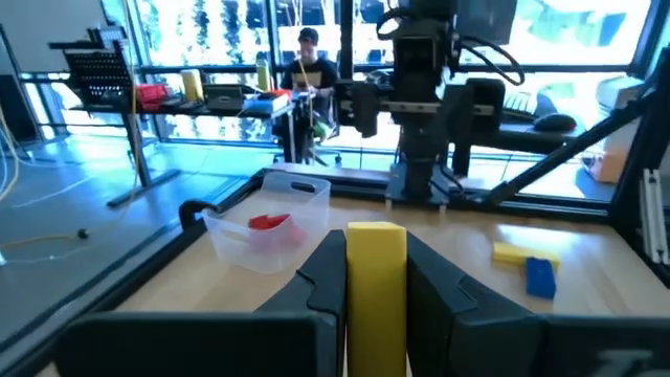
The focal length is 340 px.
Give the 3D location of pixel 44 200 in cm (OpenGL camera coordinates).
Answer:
(-249.9, -8.5, -284.5)

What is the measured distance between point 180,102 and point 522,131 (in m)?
2.09

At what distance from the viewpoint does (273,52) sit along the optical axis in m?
3.20

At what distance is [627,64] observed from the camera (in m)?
2.75

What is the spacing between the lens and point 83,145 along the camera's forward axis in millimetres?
4168

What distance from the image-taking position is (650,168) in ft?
1.81

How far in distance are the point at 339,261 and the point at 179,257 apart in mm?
543

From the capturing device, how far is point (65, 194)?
9.699ft

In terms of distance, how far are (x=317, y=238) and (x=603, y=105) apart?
307.6 cm

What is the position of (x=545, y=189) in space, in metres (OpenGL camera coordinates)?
(0.440, 0.003, -0.710)

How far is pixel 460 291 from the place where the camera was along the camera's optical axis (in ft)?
0.22

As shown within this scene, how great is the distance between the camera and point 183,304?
1.489 ft

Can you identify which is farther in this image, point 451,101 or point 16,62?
point 16,62

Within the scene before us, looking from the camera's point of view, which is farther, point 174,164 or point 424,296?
point 174,164

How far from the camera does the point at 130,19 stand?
3.44 meters

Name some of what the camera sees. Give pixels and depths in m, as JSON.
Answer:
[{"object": "yellow block", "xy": [376, 283], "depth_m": 0.084}]

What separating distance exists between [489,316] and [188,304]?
1.559ft
